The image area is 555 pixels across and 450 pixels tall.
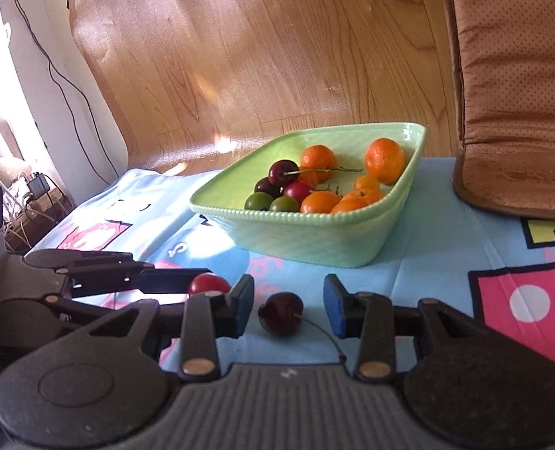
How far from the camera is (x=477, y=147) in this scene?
10.34 inches

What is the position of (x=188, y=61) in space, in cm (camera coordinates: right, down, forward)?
(-14.6, -26.3, 41.6)

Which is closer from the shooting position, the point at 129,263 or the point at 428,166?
the point at 129,263

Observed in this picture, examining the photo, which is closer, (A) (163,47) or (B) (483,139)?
(B) (483,139)

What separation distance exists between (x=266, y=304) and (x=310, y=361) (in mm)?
41

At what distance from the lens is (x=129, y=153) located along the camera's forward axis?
2.186 feet

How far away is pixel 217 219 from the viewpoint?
0.728 ft

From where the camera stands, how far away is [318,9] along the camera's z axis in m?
0.27

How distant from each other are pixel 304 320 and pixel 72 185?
78.5 cm

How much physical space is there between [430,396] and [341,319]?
0.05 meters

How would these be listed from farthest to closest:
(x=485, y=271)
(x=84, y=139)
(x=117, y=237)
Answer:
1. (x=84, y=139)
2. (x=117, y=237)
3. (x=485, y=271)

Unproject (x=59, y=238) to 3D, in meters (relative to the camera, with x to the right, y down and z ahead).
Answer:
(-0.421, 0.031, 0.464)

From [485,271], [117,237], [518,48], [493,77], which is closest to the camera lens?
[485,271]

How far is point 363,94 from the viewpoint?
333 millimetres

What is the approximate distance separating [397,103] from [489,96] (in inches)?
4.57

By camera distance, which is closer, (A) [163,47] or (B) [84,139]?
(A) [163,47]

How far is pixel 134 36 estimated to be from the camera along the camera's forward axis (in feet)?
1.39

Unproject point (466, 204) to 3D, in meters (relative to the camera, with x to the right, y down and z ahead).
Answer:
(0.151, -0.015, 0.205)

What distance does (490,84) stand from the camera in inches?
8.98

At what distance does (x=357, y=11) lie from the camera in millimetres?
258

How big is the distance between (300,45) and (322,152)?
0.493 ft

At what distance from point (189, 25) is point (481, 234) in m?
0.46

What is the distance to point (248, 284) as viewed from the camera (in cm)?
12.6
